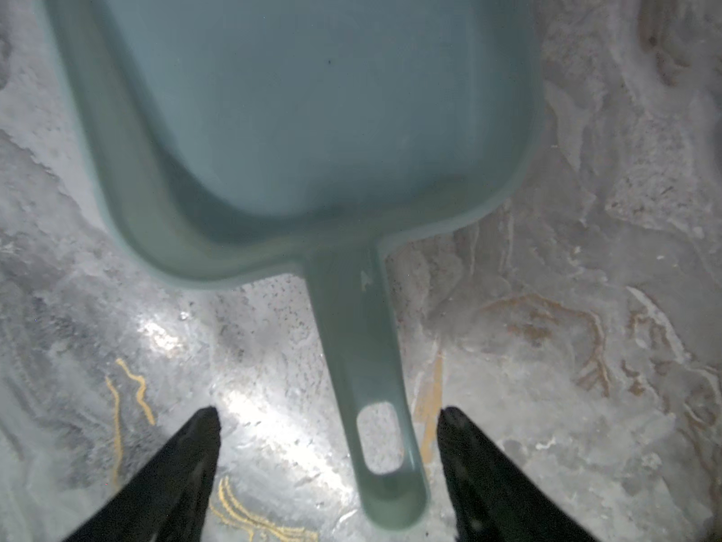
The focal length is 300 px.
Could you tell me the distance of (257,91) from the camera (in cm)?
9.2

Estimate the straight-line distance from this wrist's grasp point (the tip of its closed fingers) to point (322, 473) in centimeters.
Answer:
4.7

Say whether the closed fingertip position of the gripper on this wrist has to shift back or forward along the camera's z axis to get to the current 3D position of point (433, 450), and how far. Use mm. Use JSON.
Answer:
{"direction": "forward", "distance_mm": 37}

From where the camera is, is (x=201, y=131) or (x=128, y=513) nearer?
(x=128, y=513)

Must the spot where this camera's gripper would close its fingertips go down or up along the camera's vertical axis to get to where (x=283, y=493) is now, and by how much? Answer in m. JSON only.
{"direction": "down", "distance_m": 0.041}

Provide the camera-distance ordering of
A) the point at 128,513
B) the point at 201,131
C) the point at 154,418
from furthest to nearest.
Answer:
the point at 154,418
the point at 201,131
the point at 128,513

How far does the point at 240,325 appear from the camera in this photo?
110 mm

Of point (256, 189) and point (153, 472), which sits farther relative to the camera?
point (256, 189)

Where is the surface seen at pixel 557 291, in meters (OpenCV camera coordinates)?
(0.073, 0.007, 0.124)

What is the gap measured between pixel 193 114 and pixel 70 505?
154 mm

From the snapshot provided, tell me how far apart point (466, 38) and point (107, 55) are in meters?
0.110

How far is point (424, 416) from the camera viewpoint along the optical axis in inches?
5.08

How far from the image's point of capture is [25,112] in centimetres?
8.4

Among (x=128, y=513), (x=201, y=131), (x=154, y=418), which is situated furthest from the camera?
(x=154, y=418)

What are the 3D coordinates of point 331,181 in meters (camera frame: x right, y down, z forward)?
(-0.011, -0.029, 0.101)

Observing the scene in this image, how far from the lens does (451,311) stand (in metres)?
0.120

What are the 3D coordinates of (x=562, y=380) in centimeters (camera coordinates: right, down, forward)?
(8.0, 4.1, 13.3)

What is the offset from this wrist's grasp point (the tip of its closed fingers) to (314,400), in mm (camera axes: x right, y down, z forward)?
(-9, 1, 25)

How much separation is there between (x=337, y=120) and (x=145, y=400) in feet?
0.395

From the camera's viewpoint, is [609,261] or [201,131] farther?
[609,261]

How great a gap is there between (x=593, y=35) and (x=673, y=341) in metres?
0.113

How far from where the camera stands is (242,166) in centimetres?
9.7

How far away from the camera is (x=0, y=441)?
0.107 meters

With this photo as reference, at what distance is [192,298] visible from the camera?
10.5cm

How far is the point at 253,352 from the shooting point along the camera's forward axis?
0.113 meters

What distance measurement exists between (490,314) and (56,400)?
0.168 m

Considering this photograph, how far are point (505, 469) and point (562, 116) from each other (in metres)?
0.104
